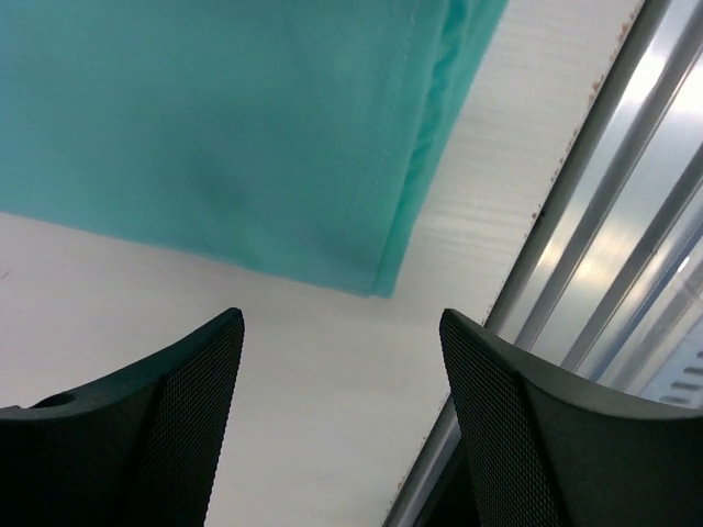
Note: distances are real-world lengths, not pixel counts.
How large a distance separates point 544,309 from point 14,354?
262 millimetres

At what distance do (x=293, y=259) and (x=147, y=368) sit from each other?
84 millimetres

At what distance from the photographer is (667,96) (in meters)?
0.152

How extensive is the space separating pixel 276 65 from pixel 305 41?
0.041 feet

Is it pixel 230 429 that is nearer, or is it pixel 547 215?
pixel 547 215

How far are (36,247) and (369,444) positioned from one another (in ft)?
0.648

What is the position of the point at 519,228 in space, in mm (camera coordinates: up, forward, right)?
(15, 180, 70)

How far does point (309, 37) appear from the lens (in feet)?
0.436

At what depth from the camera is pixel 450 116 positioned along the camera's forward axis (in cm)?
15.3

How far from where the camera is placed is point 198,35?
5.37 inches

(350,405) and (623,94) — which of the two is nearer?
(623,94)

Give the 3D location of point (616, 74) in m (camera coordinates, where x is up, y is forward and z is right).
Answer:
(0.067, 0.149, 0.092)

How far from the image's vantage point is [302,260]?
17.0 cm

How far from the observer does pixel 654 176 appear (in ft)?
0.549

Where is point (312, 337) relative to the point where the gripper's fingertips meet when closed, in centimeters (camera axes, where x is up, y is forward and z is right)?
(-1.7, 6.1, -1.6)

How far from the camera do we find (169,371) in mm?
91

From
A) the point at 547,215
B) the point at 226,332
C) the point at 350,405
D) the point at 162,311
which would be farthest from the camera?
the point at 350,405

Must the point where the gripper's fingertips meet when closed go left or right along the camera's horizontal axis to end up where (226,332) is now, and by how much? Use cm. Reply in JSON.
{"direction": "left", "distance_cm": 3.4}

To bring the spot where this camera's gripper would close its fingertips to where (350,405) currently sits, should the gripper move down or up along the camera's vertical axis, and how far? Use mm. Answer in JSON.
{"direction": "down", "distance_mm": 59}

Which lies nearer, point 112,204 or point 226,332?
point 226,332

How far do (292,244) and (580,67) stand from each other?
0.120m

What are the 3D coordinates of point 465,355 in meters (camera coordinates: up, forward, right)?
(-0.026, 0.128, 0.033)

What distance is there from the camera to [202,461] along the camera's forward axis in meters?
0.108

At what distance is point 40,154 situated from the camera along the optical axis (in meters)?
0.160

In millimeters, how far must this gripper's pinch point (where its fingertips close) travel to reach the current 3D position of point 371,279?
29

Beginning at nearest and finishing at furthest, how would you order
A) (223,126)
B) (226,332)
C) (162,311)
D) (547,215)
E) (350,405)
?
(226,332), (223,126), (547,215), (162,311), (350,405)

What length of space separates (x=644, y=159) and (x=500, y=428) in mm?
128
